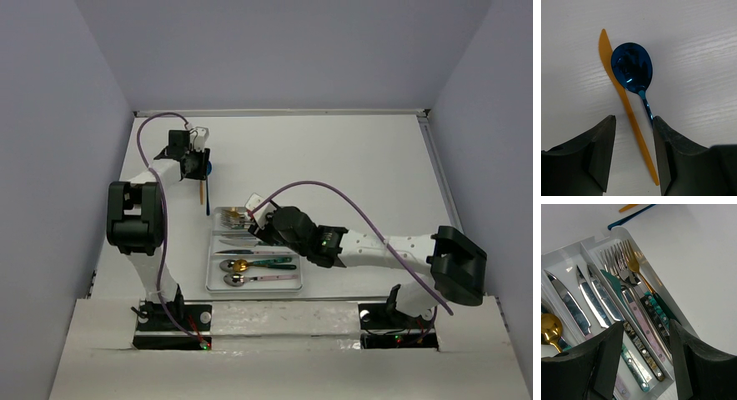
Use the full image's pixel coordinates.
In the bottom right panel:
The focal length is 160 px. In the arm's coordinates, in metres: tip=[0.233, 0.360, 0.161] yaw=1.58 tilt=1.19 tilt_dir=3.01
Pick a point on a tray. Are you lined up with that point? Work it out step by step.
Tray: pixel (641, 255)
Going straight down, the gripper lands at: (623, 336)
Gap right in the image ~ 0.021 m
Gap up in the image ~ 0.135 m
Image right, in the arm's axes = (cos(yaw), sin(yaw)) = (cos(1.58), sin(1.58)) = (-0.009, 1.000)
Image up, in the arm's axes = (-sin(yaw), cos(yaw)) = (-1.000, -0.009)
Move = gap right * image right + gap up * image up = 0.021 * (-0.009, 1.000) + 0.135 * (-1.000, -0.009) = (-0.135, 0.020) m
Goal = tip + move = (0.233, 0.360) + (-0.135, 0.020) = (0.098, 0.380) m
Distance to move = sqrt((-0.135)**2 + 0.020**2) = 0.136 m
Lined up (within 0.02 m)? 0.136 >= 0.02, so no
